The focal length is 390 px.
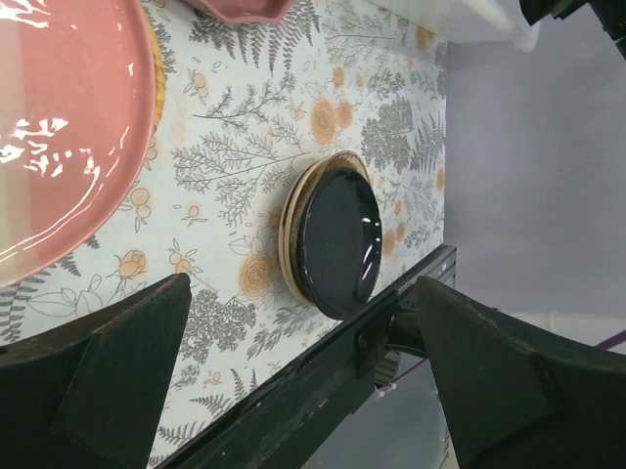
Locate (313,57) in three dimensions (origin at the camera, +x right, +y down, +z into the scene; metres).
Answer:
(0.008, -0.175, 0.370)

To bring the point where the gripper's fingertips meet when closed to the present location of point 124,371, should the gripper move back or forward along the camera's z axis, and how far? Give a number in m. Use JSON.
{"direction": "back", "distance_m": 0.053}

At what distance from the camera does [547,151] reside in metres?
0.64

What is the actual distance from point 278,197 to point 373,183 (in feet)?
0.59

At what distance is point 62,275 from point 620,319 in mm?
809

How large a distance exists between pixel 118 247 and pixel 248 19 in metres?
0.18

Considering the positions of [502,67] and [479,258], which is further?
[479,258]

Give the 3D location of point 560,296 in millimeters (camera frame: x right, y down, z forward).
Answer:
(465, 106, 690)

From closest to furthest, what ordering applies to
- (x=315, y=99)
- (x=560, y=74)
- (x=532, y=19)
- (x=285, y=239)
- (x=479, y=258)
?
(x=285, y=239) → (x=315, y=99) → (x=532, y=19) → (x=560, y=74) → (x=479, y=258)

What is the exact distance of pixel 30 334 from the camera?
0.680 feet

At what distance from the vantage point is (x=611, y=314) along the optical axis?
0.65 meters

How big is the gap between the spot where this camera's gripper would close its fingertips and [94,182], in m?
0.12

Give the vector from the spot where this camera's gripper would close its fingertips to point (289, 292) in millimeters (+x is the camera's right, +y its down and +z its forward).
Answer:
(-15, 36, 231)

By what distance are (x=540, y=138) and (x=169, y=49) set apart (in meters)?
0.62

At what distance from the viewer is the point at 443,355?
4.73 inches

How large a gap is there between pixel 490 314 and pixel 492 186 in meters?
0.68

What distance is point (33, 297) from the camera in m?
0.21

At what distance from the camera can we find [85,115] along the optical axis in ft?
0.61

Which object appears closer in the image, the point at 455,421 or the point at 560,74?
the point at 455,421

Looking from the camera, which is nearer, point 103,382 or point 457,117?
point 103,382

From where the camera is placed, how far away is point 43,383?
6.7 cm

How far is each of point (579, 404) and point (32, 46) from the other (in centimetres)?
22.4

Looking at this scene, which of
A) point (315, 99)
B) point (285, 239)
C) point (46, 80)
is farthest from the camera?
point (315, 99)

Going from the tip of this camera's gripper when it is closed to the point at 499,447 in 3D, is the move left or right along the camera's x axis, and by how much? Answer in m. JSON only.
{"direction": "right", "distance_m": 0.045}

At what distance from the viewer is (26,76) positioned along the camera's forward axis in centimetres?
16.6

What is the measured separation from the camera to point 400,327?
0.55 meters

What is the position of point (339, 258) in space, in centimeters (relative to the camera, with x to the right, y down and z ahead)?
(3.5, 2.1, 39.1)
